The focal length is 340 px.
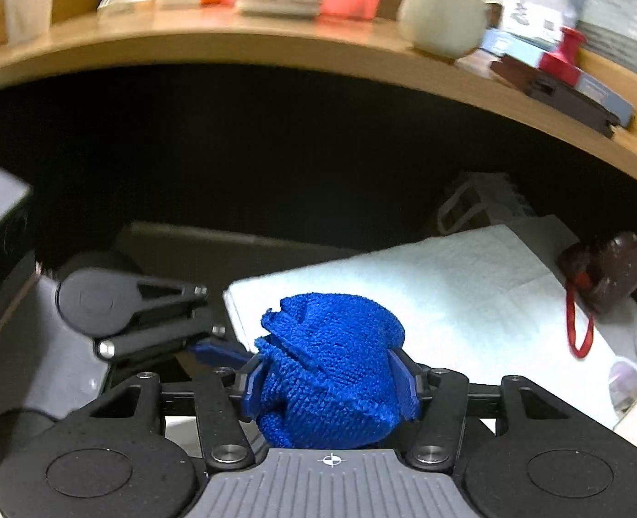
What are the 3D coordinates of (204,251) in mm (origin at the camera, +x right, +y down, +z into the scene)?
(-370, -25, 1062)

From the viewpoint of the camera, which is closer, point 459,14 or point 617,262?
point 459,14

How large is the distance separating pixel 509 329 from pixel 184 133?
0.881 metres

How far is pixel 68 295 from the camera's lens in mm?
135

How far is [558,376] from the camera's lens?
21.3 cm

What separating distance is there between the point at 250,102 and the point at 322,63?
649 mm

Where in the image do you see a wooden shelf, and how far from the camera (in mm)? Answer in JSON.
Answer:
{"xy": [288, 45], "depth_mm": 204}

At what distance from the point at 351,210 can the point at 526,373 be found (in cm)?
85.2

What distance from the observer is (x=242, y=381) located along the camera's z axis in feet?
0.324

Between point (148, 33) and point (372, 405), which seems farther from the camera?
point (148, 33)

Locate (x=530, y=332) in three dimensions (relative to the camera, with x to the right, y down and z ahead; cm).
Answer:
(17.8, 6.0, 24.4)

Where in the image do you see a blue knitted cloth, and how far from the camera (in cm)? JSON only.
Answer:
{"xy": [329, 374], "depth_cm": 11.3}

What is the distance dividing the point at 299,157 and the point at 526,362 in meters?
0.798

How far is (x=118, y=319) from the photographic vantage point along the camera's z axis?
145 millimetres

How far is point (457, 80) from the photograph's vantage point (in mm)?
213

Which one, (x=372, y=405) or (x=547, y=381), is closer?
(x=372, y=405)

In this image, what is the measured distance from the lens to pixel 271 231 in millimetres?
1091

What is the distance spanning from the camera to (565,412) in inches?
2.27

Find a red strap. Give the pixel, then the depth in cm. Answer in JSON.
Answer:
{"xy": [571, 317], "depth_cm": 25.8}

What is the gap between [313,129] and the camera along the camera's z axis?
84.1 centimetres
